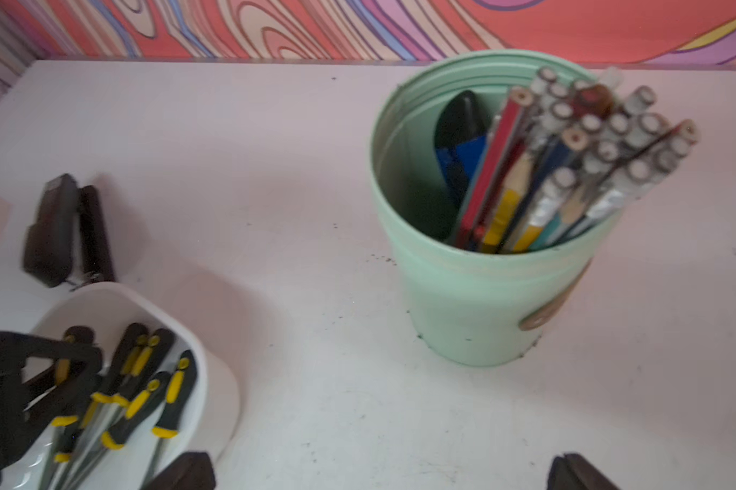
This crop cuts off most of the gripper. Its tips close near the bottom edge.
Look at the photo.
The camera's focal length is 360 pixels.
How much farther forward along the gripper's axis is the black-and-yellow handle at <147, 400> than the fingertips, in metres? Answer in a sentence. The fingertips would draw level with the black-and-yellow handle at <147, 400> after a forward move of 0.149 metres.
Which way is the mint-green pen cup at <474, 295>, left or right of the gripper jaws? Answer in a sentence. The lateral correction needed for the mint-green pen cup at <474, 295> is to the right.
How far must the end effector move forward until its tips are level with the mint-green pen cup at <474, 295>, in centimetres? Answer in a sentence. The gripper's remaining advance to be level with the mint-green pen cup at <474, 295> is 7.4 centimetres.
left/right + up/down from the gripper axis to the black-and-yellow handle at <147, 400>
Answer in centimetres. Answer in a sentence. It's 19.2 centimetres to the left and 12.6 centimetres down in the gripper's frame.
